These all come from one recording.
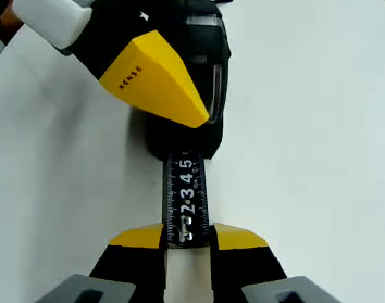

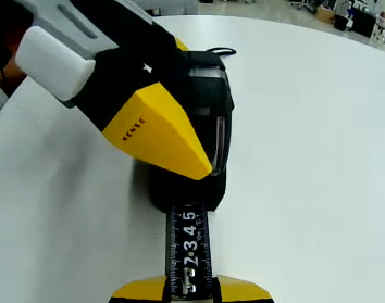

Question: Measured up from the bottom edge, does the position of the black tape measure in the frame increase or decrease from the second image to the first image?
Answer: Increase.

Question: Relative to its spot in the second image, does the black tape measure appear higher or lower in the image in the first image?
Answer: Higher.

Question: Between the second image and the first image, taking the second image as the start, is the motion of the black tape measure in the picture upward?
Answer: Yes.

